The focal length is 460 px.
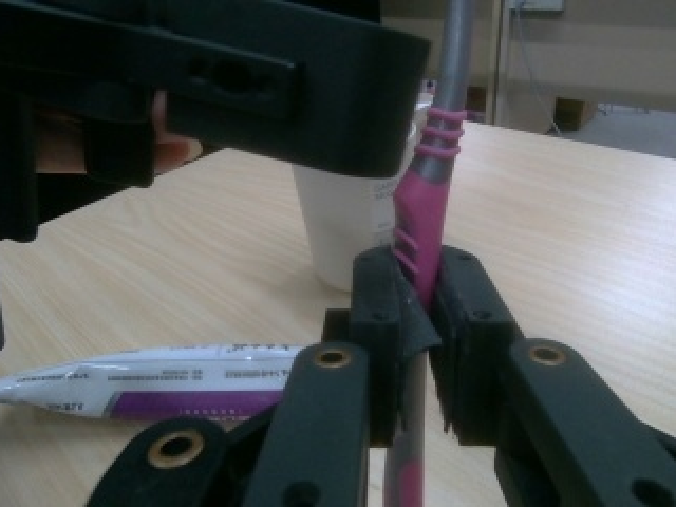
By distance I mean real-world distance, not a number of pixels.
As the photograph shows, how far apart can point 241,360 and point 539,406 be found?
17.9cm

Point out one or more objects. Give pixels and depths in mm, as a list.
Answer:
- pink grip (425, 199): 74 mm

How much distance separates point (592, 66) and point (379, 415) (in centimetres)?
170.6

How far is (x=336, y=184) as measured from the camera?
24.5 centimetres

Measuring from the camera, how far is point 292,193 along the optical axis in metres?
0.41

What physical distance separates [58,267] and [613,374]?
0.37 m

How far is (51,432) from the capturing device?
0.23m

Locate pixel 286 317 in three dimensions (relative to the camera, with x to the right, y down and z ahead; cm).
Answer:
(-3.1, 3.9, 27.8)

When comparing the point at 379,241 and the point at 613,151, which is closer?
the point at 379,241

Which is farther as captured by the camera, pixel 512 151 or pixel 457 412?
pixel 512 151

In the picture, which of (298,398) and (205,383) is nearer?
(298,398)

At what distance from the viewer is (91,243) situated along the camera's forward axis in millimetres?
370

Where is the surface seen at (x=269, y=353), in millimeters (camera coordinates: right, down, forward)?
(-32, 47, 217)

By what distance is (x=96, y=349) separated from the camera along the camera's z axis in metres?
0.27

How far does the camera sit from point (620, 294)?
0.27 m

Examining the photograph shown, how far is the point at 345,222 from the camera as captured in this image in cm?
25.8

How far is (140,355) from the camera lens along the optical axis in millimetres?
224

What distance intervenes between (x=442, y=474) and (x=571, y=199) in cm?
26.3
